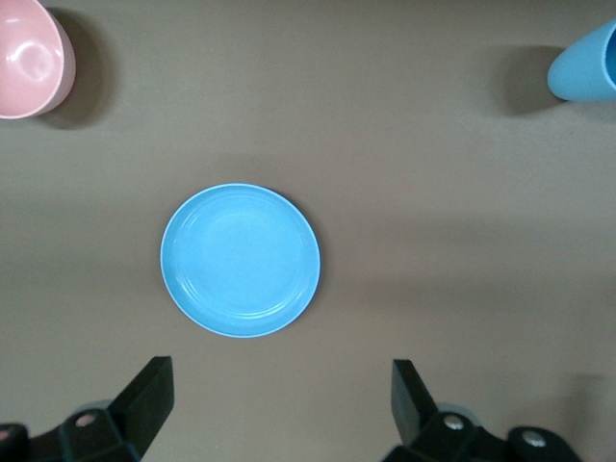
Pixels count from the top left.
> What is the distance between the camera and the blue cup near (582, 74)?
Approximately 36.9 cm.
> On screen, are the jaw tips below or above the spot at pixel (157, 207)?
Below.
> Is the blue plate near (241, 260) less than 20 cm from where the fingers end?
No.
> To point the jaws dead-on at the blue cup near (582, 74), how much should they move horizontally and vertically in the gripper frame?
28.6 cm to the right, 19.3 cm up.
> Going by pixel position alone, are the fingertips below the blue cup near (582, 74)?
Yes.
